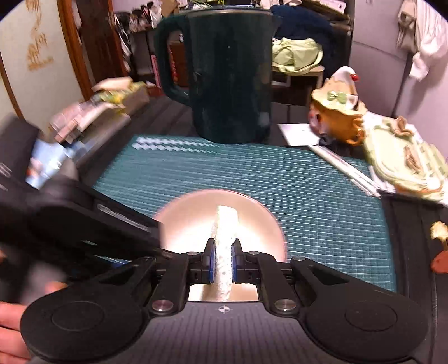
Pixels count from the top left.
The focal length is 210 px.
Question: is the bowl at (193,215) closer than 400 mm to the camera
Answer in JSON.
Answer: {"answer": true}

Question: Camera distance of the point at (147,43)? Report lengths in mm. Answer in JSON.
Answer: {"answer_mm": 1706}

Question: Where along the depth axis is the sponge at (225,240), counting from the camera? Report lengths in mm. Answer in JSON.
Answer: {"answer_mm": 120}

Question: Distance of the kettle at (230,78) from the lens? Report lengths in mm. Answer in JSON.
Answer: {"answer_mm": 271}

Question: Can you tell how far the point at (166,85) is from the camera? Report lengths in mm. Answer in JSON.
Answer: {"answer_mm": 323}

Question: Which is closer to where the photo was taken from, the point at (353,248) or the point at (172,328)? Answer in JSON.
Answer: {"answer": "point at (172,328)"}

